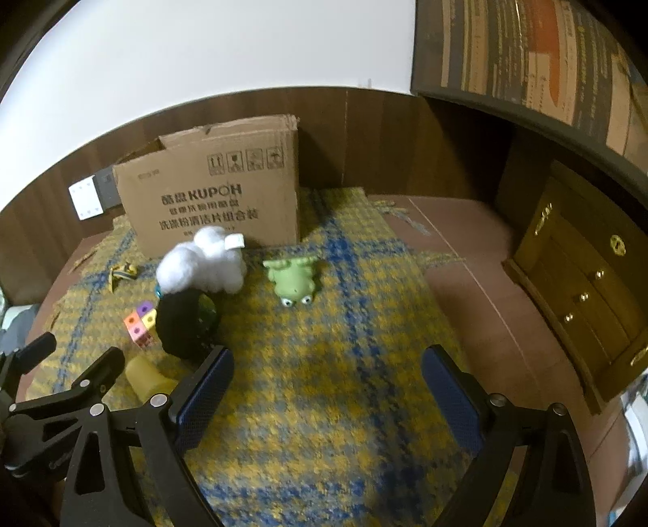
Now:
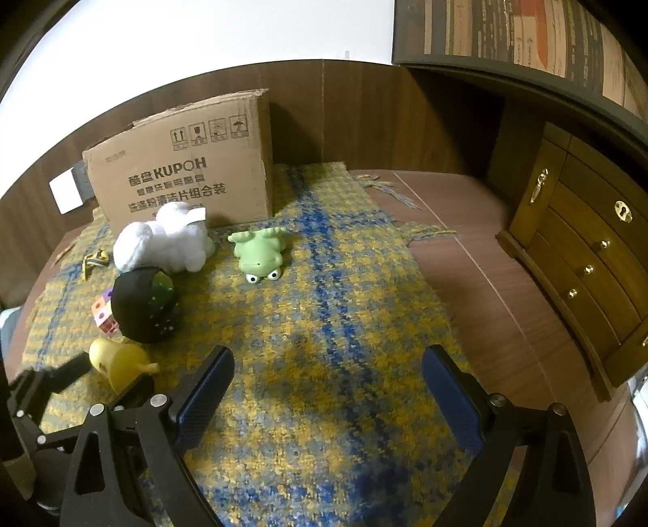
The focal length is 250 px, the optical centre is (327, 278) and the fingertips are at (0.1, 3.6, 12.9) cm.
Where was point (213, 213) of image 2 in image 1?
[244, 236]
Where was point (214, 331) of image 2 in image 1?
[254, 350]
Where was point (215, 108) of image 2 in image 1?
[253, 138]
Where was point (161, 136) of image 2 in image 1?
[198, 160]
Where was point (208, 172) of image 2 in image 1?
[242, 198]
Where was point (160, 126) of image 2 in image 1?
[197, 151]
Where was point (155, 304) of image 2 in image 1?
[201, 325]
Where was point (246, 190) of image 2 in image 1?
[278, 217]
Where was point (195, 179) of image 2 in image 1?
[229, 203]
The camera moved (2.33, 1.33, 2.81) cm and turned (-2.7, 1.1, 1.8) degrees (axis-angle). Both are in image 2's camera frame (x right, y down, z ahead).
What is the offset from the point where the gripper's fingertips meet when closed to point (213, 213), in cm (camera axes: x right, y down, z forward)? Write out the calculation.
Same point in image 1: (244, 236)
Lens distortion: too large to triangulate
Estimated depth ~ 26.4 cm
Right of the camera ~ -13.3 cm
Down from the camera ~ -7.7 cm
From the fingertips = (right, down, depth) - fingertips = (-13.3, -7.7, 26.4) - (0.1, 3.6, 12.9) = (-13.4, -11.3, 13.5) cm
If I closed now, would that point be between the fingertips? no
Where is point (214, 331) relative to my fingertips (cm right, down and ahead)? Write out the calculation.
Same point in image 1: (254, 350)
Lens distortion: too large to triangulate
Estimated depth ~ 18.2 cm
Right of the camera ~ -9.0 cm
Down from the camera ~ 4.2 cm
From the fingertips = (right, down, depth) - fingertips = (-9.0, 4.2, 18.2) - (0.1, 3.6, 12.9) = (-9.1, 0.6, 5.3) cm
If I closed now, would that point be between the fingertips? no
